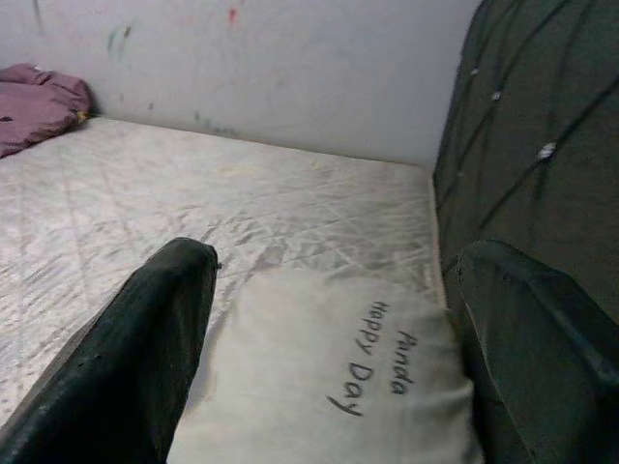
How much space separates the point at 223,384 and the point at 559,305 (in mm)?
331

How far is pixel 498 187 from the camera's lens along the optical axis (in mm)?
511

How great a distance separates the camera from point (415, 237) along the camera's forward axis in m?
0.87

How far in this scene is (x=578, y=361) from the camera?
62 mm

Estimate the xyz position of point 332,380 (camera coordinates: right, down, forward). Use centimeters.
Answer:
(2.0, 14.0, 36.5)

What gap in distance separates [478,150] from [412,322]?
1.176 feet

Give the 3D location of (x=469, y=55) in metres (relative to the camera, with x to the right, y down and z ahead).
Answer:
(0.367, -0.400, 0.909)

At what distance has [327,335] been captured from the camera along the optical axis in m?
0.41

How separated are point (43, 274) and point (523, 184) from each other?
0.77 meters

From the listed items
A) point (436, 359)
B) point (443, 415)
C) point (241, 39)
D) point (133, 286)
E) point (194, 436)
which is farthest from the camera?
point (241, 39)

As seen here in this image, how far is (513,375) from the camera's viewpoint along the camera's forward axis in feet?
0.26

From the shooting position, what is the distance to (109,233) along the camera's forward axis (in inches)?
32.09

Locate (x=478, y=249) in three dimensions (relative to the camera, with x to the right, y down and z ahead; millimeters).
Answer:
(41, 5, 97)

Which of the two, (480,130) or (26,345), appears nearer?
(26,345)

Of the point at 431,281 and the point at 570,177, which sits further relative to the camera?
the point at 431,281

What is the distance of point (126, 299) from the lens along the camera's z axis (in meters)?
0.07

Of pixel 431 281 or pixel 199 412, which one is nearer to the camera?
pixel 199 412

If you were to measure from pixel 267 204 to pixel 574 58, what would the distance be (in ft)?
2.27

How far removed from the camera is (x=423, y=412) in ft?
1.19

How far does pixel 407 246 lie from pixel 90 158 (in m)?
0.92

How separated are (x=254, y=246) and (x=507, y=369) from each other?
2.439 ft

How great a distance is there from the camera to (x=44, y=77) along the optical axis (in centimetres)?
139.3

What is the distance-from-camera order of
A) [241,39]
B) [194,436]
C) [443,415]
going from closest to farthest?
[194,436] < [443,415] < [241,39]
